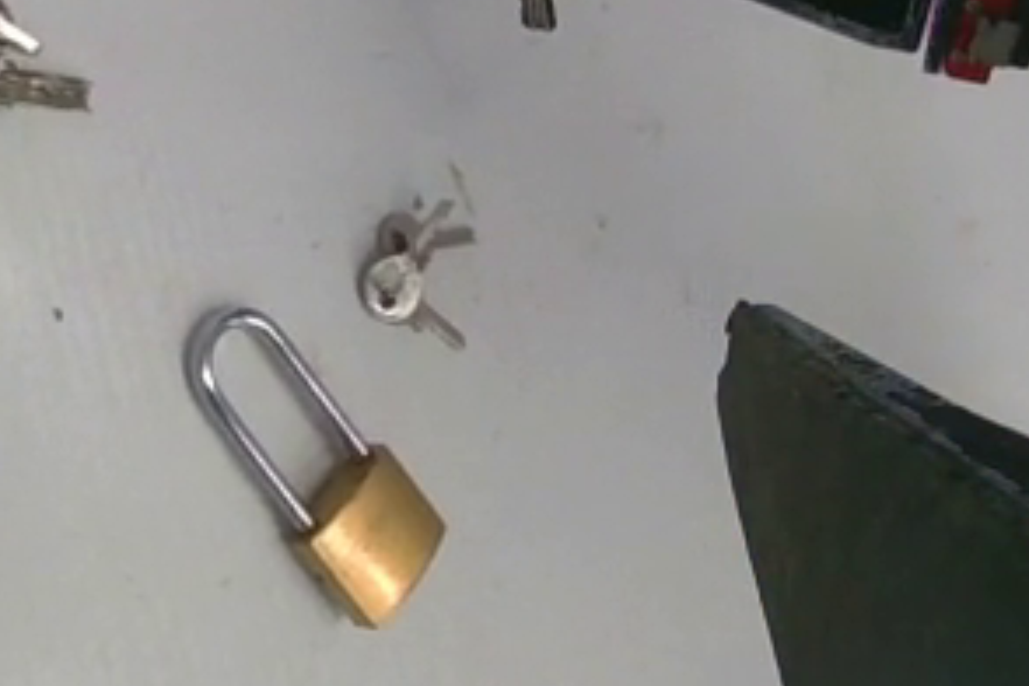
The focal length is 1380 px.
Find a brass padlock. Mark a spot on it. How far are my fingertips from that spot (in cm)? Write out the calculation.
Where the fingertips would meet: pixel (314, 334), depth: about 14.9 cm
Brass padlock: pixel (369, 530), depth: about 29.0 cm
Ahead = object depth - fingertip depth = 29.0 - 14.9 = 14.1 cm
Right of the fingertips: about 1.2 cm
Down from the fingertips: about 5.9 cm
Total distance = sqrt(ahead^2 + right^2 + down^2) = sqrt(14.1^2 + 1.2^2 + 5.9^2) = 15.3 cm
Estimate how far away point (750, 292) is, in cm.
42.4
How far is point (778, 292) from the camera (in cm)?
43.5
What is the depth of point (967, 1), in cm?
23.5
